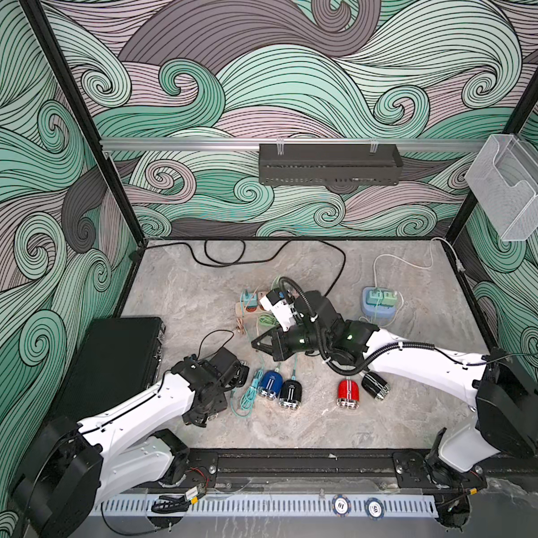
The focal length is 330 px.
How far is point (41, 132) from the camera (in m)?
0.77
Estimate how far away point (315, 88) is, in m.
0.86
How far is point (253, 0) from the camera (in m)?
0.72
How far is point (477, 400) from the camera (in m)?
0.45
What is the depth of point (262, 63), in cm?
82.7
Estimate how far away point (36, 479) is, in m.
0.42
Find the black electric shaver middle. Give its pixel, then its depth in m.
(291, 394), 0.835 m
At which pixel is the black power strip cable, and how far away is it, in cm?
(227, 252), 120.3 cm
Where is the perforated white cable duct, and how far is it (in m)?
(314, 505), 0.713 m
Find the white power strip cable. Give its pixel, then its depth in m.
(461, 267), 1.189 m
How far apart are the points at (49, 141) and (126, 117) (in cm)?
21.8
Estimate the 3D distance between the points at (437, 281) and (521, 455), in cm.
72.8
